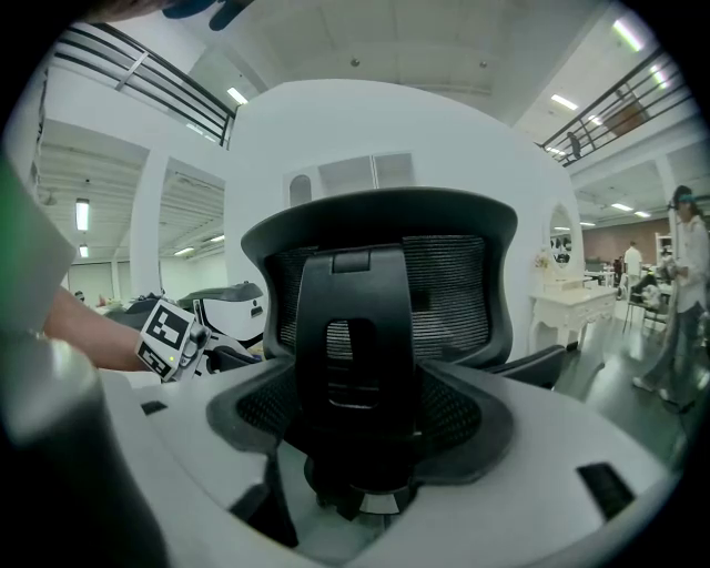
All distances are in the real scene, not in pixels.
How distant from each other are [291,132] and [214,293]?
1623 millimetres

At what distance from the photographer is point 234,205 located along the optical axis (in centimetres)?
154.9

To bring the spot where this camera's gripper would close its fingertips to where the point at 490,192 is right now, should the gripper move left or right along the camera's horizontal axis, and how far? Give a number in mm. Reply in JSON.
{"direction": "right", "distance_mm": 1011}

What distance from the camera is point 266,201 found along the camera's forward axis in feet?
4.605

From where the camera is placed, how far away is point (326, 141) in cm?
117.0

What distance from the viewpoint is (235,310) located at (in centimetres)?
104.5

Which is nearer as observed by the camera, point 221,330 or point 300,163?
point 221,330

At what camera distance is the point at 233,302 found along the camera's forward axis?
1040 mm

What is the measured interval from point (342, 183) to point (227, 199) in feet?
4.723

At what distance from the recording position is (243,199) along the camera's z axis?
1.501 metres

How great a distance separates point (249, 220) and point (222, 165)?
0.977 m

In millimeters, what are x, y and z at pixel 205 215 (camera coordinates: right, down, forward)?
(-3203, -1362, 2712)

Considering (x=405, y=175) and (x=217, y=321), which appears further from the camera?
(x=405, y=175)

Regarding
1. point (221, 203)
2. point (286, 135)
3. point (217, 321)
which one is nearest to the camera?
point (217, 321)

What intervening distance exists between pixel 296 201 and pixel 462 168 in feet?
4.156

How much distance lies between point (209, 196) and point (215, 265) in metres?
3.291

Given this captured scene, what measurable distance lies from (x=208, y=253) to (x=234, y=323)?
5.410m

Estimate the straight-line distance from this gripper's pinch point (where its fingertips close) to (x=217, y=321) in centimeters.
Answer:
132.2

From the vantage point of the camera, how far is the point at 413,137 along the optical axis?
3.311 feet

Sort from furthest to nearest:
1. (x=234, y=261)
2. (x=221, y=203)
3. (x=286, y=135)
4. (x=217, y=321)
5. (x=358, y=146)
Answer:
1. (x=221, y=203)
2. (x=234, y=261)
3. (x=286, y=135)
4. (x=358, y=146)
5. (x=217, y=321)

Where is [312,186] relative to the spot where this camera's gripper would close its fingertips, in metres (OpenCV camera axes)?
(-0.323, -0.746, 1.027)

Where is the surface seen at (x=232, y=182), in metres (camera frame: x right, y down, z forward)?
(-1.471, -1.155, 1.549)

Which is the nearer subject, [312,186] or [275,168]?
[312,186]

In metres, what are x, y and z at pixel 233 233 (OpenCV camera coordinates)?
(-1.361, -0.513, 1.575)

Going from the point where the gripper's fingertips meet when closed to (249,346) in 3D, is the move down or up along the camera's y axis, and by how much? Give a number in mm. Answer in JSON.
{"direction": "down", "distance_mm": 445}

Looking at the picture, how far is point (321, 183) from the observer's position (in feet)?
3.775

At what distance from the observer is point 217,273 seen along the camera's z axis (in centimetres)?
442.5
